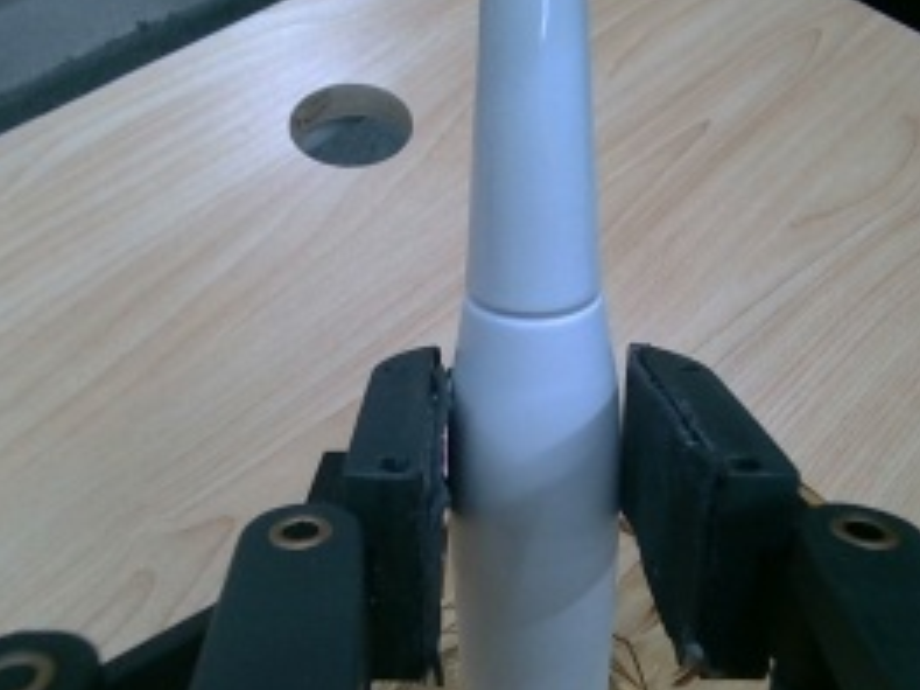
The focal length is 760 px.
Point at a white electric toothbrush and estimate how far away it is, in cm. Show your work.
Location: (533, 450)
Opposite edges: (456, 367), (613, 367)
Size in pixels = 613 - 456 = 157 px
Actual size: about 1.9 cm
Depth = focal length * actual size / size in pixels = 760 * 1.9 / 157 = 9.2 cm
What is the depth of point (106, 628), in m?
0.20
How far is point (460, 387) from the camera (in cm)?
9.2
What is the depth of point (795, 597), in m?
0.07
